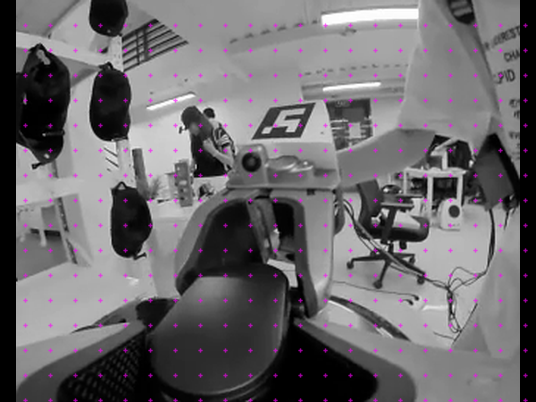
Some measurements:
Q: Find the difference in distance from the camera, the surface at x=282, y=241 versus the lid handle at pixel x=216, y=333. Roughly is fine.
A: about 13 centimetres
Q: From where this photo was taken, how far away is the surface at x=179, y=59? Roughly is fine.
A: about 333 centimetres
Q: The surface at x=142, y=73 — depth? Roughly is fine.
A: about 352 centimetres
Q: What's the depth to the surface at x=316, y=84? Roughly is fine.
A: about 473 centimetres
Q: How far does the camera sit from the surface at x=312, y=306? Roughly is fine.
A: about 11 centimetres
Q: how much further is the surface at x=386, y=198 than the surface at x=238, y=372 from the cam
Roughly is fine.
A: about 181 centimetres
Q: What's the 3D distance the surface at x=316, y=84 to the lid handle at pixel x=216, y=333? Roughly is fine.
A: about 546 centimetres
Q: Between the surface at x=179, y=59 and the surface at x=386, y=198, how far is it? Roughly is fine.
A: about 379 centimetres
